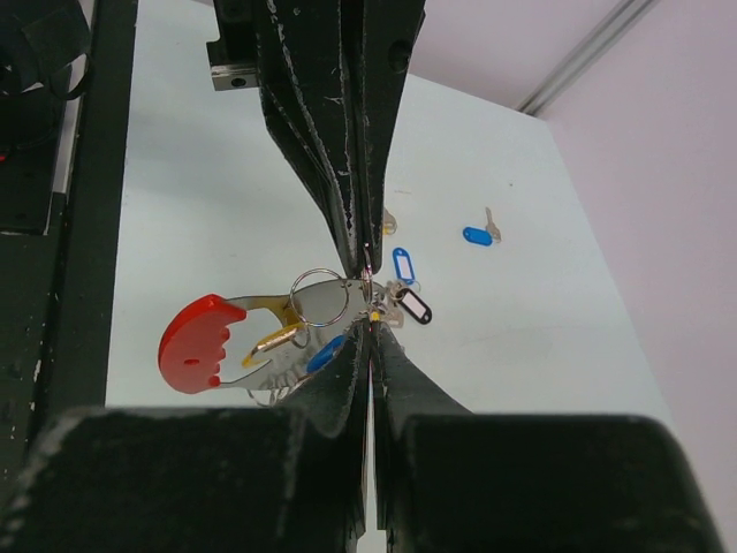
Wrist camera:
Please report the distance between the lens and the surface at x=582, y=70. 30.4 in
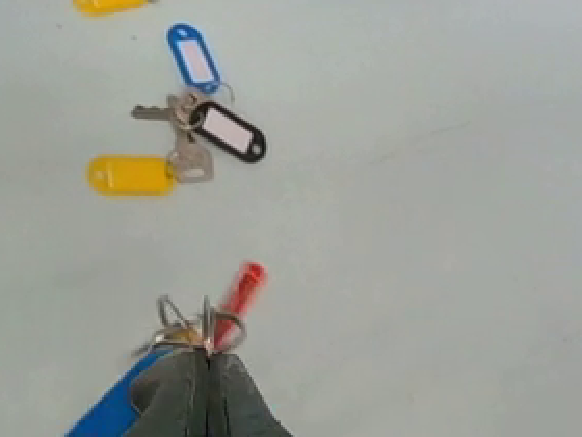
Please report the distance between the lens and the surface at x=57, y=419. 14.3 in
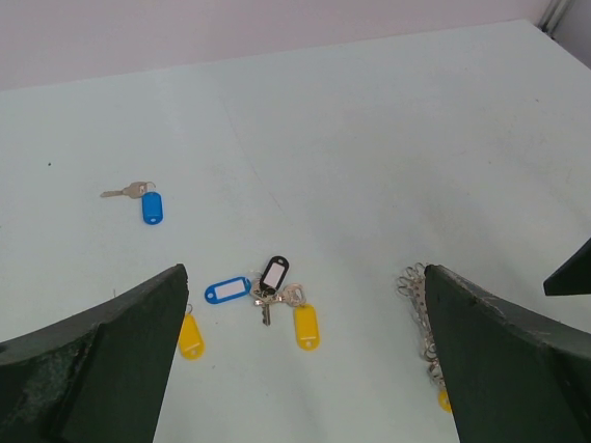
Please report the distance between the lens and the surface at x=60, y=206. 18.6 in
